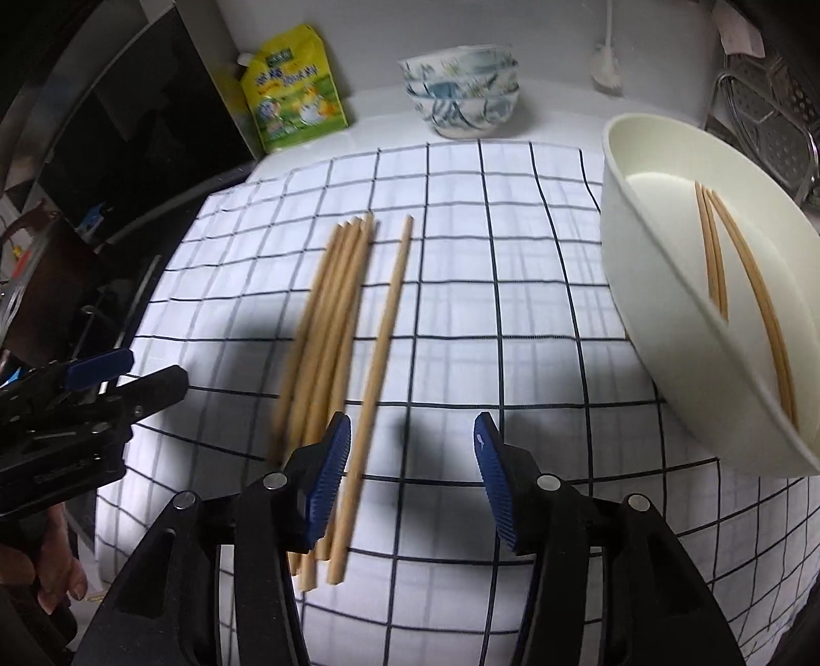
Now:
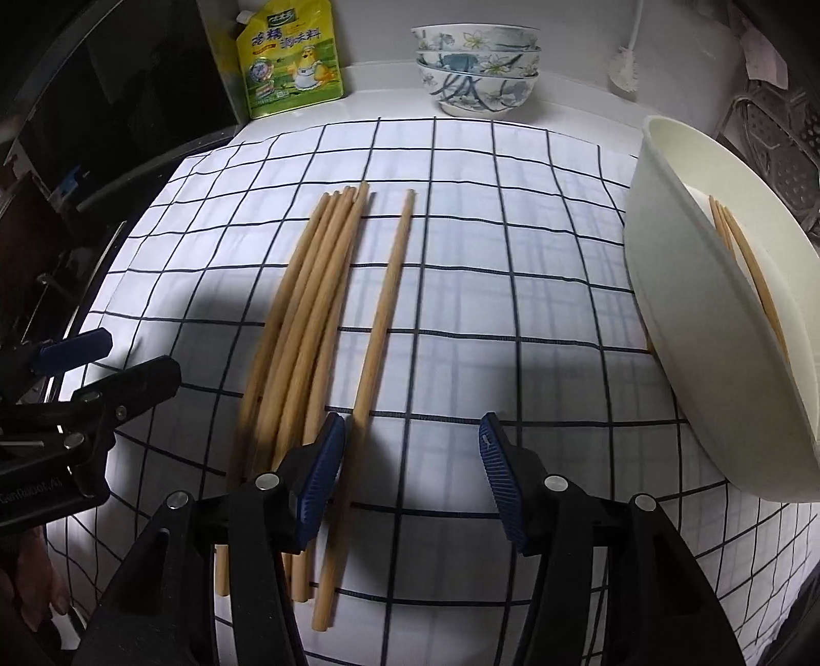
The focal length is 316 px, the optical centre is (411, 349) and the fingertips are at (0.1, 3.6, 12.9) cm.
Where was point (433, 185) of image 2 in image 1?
[428, 209]
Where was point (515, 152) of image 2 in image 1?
[502, 168]
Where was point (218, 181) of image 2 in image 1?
[243, 217]
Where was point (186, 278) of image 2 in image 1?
[224, 305]
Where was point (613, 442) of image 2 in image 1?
[590, 422]
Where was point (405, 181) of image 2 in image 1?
[404, 207]
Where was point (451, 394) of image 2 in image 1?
[444, 385]
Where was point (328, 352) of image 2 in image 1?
[345, 358]
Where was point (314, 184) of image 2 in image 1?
[327, 217]
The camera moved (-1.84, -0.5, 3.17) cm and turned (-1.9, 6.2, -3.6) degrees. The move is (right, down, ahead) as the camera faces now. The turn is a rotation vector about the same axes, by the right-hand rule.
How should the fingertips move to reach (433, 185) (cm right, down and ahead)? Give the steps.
Same point in image 1: (428, 209)
Lens distortion: noticeable, but triangulation still works here
Corrected for the turn = (428, 209) rotated by (1.9, -6.2, 3.6) degrees = (403, 197)
Parallax in x = 403 - 433 = -30 px
Pixels from centre = 403 - 411 = -8 px
Depth = (focal length · move right - pixels from centre · move ahead) / parallax = (316 · (-1.84) - (-8) · 3.17) / (-30) = (-581.44 - (-25.36)) / (-30) = -556.08 / (-30) = 18.5 cm
Right of the camera ≈ 1.4 cm
Down from the camera ≈ -10.6 cm
Offset = (right, down, depth) - fingertips = (1.4, -10.6, 18.5) - (0.1, 3.6, 12.9) = (1.3, -14.2, 5.6) cm
Is that point where the fingertips would close? no
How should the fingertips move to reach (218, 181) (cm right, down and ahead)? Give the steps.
Same point in image 1: (243, 217)
Lens distortion: too large to triangulate
Estimated depth ≈ 20.9 cm
Right of the camera ≈ -16.9 cm
Down from the camera ≈ -14.7 cm
Offset = (right, down, depth) - fingertips = (-16.9, -14.7, 20.9) - (0.1, 3.6, 12.9) = (-17.0, -18.3, 8.0) cm
Is that point where the fingertips would close? no
